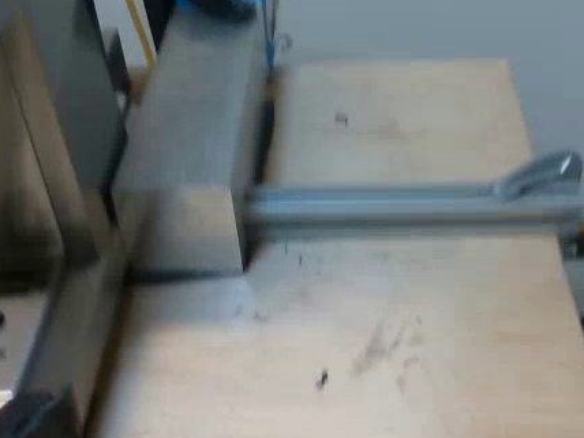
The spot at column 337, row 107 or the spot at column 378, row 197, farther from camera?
It would be the spot at column 337, row 107.
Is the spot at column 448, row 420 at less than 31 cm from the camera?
No
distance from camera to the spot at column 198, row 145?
About 57.2 cm from the camera.
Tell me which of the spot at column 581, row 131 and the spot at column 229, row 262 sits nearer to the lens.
The closer one is the spot at column 229, row 262.
